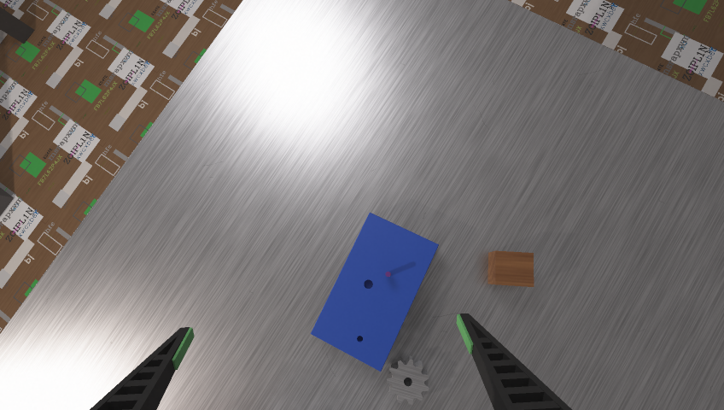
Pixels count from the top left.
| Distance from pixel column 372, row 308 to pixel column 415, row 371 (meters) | 0.066 m |
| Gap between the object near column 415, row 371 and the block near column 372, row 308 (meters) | 0.006 m |
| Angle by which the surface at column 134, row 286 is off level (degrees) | 0° |
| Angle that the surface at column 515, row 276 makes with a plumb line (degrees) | 90° |
